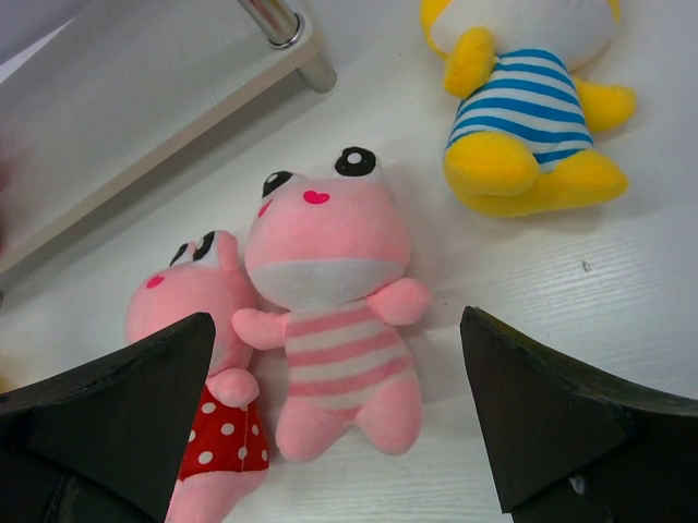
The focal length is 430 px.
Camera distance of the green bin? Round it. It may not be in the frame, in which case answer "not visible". not visible
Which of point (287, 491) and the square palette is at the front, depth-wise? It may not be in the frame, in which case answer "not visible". not visible
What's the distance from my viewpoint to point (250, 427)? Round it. I'd say 30 cm.
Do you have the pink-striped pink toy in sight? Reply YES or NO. YES
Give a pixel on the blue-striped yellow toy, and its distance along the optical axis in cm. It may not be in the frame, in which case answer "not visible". (529, 98), 23 cm
